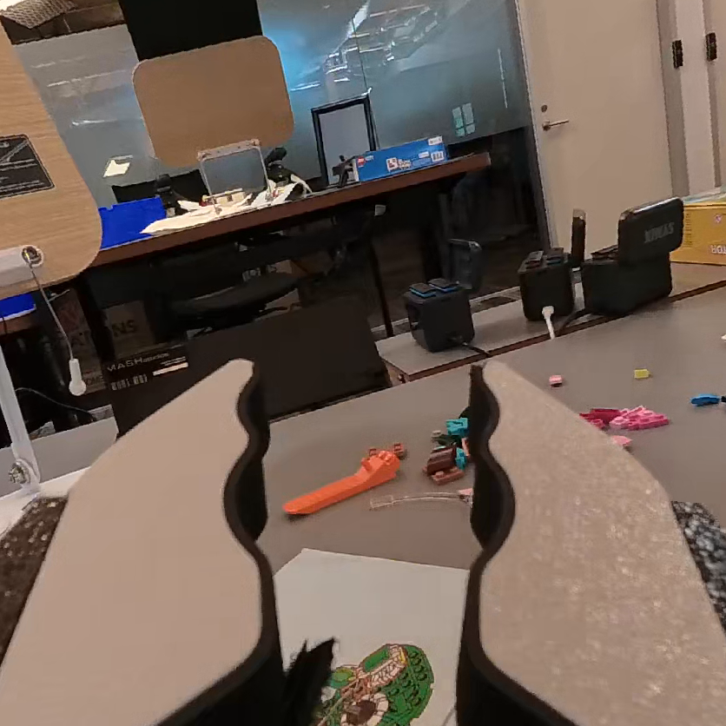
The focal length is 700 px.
Prompt: Is pixel x=573, y=471 nearer to the camera than pixel x=718, y=678, or the other way round? Reply in plain English.
Response: Looks like pixel x=718, y=678.

Prompt: Report the depth value at pixel x=167, y=277. In m, please. Reply in plain English.
Response: Estimated at 1.79 metres.

Prompt: Now determine: pixel x=564, y=44 or pixel x=313, y=692, which is farther from the camera? Reply in plain English.
Response: That's pixel x=564, y=44.

Prompt: the camera and pixel x=374, y=89 less than 9 metres apart? Reply YES or NO.
Response: YES.

Prompt: Checking: how far is pixel x=539, y=160 from my camera right now in m? Reply in plain English.
Response: Somewhere near 4.26 metres.

Prompt: Let me check the distance from pixel x=718, y=678 to pixel x=167, y=277. In m, please. Reply in plain English.
Response: That's roughly 1.82 metres.

Prompt: Say how far pixel x=539, y=160 is from pixel x=573, y=471. In m, please. Reply in plain English.
Response: That's roughly 4.45 metres.

